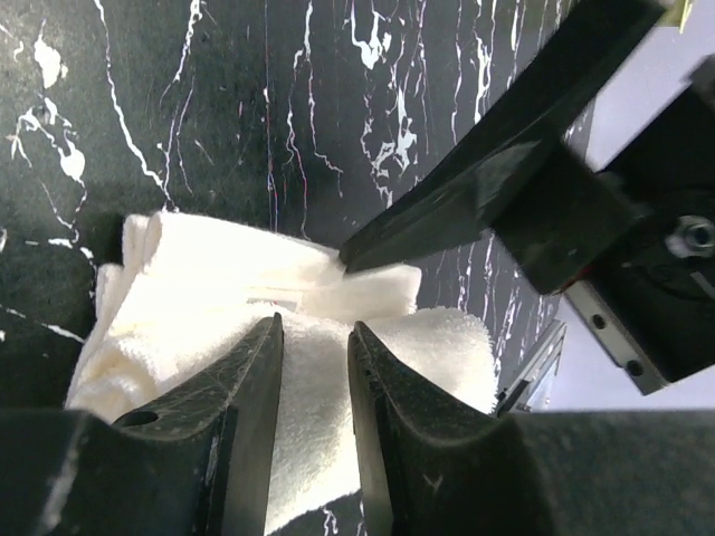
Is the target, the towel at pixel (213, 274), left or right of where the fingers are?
left
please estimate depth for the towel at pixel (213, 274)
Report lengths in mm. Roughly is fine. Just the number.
135
